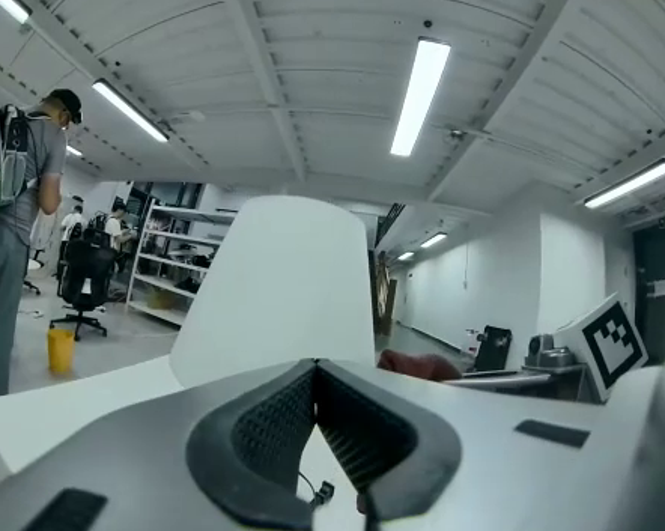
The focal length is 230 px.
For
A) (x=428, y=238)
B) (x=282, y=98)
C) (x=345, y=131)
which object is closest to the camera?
(x=282, y=98)

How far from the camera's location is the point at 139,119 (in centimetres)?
173.7

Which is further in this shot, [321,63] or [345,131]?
[345,131]

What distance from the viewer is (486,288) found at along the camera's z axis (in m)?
3.282

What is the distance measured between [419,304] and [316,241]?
6161mm

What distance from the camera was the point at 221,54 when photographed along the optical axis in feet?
4.654

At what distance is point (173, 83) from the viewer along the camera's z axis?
169.8 cm

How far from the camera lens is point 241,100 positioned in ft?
6.679

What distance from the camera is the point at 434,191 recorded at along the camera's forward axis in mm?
3022

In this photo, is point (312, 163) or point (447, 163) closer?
point (447, 163)

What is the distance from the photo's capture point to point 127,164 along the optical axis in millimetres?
3577

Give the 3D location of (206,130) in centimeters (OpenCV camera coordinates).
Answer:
(-174.5, -190.4, 257.2)

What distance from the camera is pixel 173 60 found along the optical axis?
139.8cm

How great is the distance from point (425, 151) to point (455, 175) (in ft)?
1.560

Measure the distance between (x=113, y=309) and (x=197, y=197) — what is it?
11.539ft

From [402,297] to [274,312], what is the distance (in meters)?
6.088

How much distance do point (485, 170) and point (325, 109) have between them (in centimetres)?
212.4

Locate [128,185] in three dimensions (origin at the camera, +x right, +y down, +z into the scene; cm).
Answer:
(-557.6, -213.7, 457.2)

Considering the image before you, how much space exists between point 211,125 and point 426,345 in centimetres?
526.5

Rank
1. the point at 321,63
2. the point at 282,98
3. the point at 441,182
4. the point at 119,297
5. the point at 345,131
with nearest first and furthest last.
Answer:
the point at 321,63
the point at 282,98
the point at 345,131
the point at 441,182
the point at 119,297

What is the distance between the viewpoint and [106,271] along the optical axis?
1.739 m

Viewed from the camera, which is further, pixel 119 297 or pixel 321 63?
pixel 119 297

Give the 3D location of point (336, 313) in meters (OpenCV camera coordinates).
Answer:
(0.003, 0.039, 0.180)
